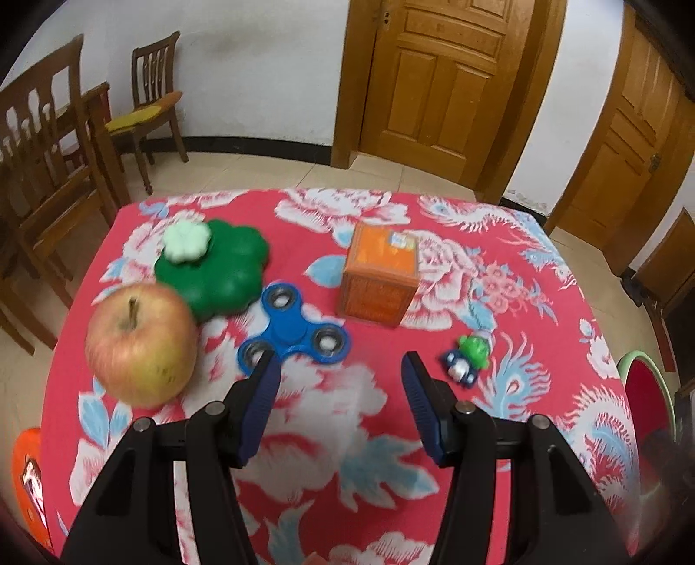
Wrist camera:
Estimate how far the desk at (543, 339) lies from the point at (346, 159) in the physical scene. Measure in mm. Use a full sentence.
Answer: Measured in 3D, the distance from the point at (346, 159) to the desk at (543, 339) is 1422 mm.
Seen from the camera, which is farther off, the point at (352, 96) or the point at (260, 387)? Use a full sentence.
Answer: Comparing how far the point at (352, 96) and the point at (260, 387) are from the camera, the farther is the point at (352, 96).
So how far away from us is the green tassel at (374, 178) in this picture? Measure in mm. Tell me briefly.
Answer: This photo doesn't show any green tassel.
What distance separates the point at (511, 412) from the point at (204, 267)? Measure in mm. Use a full sentence.
Answer: The vector from the point at (511, 412) to the point at (204, 267) has a length of 239 mm.
Point to a small orange cardboard box.
Answer: (380, 278)
What's the depth of the blue three-lobed plastic fidget spinner in this frame? Measure in mm. Use a full sentence.
Answer: The distance from the camera to the blue three-lobed plastic fidget spinner comes out to 164 mm.
